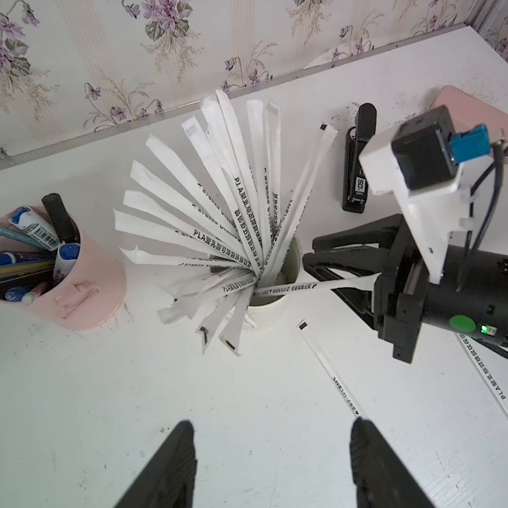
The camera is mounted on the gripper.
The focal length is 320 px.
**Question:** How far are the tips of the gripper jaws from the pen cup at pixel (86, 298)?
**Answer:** Roughly 30.0 centimetres.

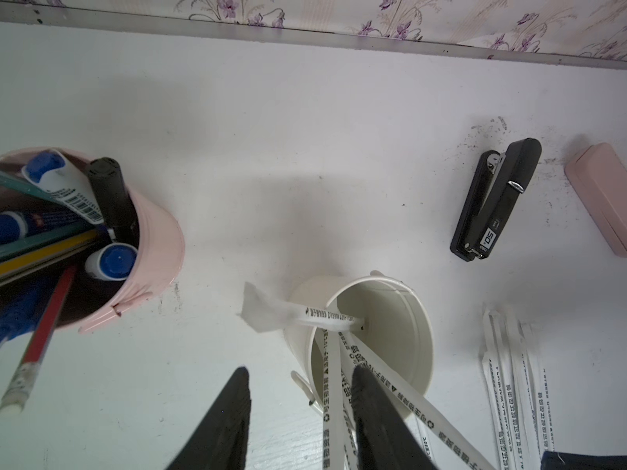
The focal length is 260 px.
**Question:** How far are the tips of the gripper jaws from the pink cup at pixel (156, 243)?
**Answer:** Roughly 13.8 centimetres.

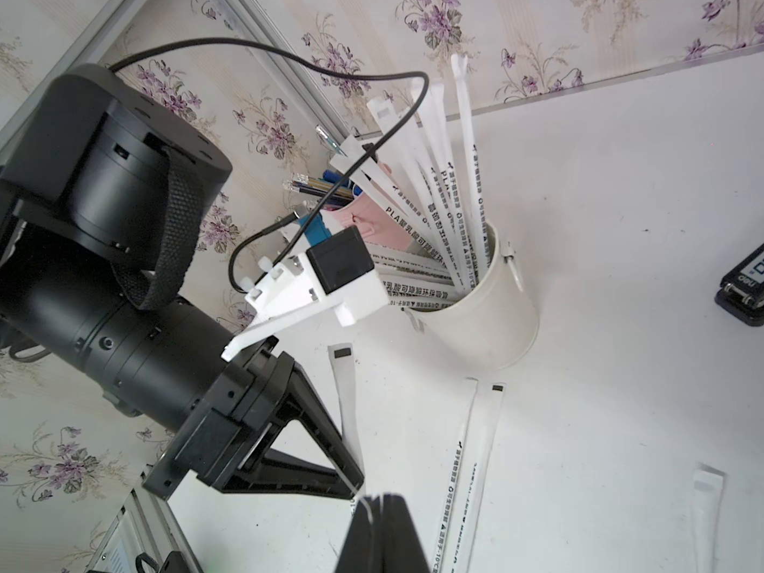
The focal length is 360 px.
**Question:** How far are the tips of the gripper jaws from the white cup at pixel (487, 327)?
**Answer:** Roughly 22.7 centimetres.

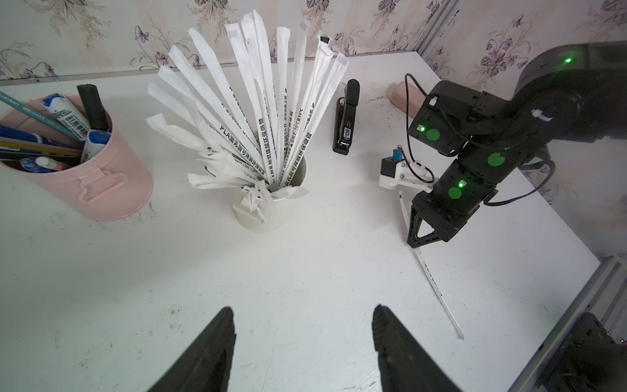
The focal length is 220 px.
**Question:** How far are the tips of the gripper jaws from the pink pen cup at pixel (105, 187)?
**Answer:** Roughly 27.3 centimetres.

